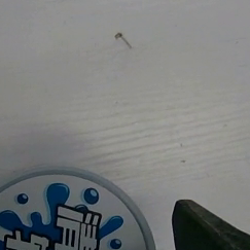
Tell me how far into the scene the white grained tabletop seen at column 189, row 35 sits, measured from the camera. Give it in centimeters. Somewhere near 20.8 cm.
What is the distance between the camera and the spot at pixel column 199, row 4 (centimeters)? Approximately 21.1 cm.
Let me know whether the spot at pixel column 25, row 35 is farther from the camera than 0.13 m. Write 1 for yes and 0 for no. 1
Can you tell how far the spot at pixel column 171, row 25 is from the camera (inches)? Close to 8.2 in.
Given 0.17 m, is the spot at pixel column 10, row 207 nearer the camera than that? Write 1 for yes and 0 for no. 1
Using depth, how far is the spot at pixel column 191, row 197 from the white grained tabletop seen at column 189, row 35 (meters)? The distance is about 0.080 m.
